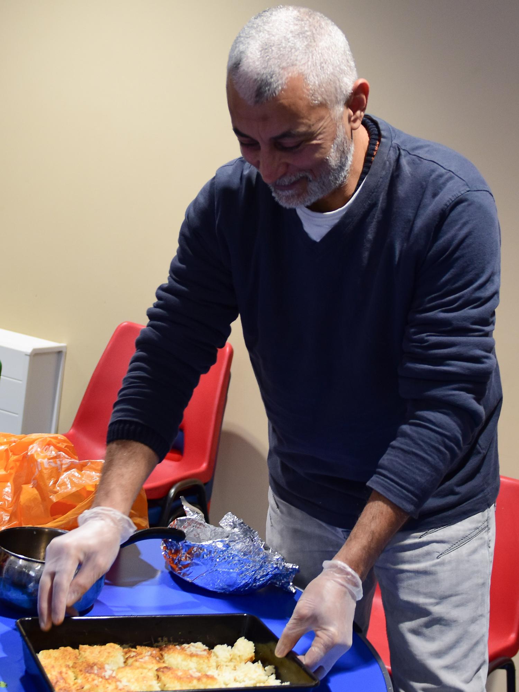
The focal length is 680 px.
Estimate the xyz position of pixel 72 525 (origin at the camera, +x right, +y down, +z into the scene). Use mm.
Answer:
(-341, 328, 1237)

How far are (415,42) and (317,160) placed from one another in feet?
4.70

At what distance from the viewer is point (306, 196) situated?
1081mm

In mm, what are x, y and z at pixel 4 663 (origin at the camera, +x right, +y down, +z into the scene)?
(-303, 377, 805)

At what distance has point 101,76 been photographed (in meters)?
2.70

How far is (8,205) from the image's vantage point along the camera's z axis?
9.61ft

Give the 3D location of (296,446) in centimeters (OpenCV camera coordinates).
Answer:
(7, 19, 128)

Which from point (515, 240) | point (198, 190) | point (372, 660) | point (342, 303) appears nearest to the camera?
point (372, 660)

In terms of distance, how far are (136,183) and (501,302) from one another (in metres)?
1.45

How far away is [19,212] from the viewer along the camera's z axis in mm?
2910

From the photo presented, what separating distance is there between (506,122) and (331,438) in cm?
140

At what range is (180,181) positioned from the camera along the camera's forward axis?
2.60 m

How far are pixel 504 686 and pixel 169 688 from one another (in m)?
1.69

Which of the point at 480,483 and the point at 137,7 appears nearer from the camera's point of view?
the point at 480,483

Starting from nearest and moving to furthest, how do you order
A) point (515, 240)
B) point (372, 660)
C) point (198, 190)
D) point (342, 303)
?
point (372, 660) < point (342, 303) < point (515, 240) < point (198, 190)

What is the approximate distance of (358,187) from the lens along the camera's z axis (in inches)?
45.6

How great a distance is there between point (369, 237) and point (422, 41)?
138 cm

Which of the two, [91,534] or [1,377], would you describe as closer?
[91,534]

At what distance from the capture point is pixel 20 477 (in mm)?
1383

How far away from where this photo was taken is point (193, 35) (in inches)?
99.6

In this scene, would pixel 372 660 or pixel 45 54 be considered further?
pixel 45 54

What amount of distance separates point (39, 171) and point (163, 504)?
157cm

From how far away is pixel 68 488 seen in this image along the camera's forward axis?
1354 mm
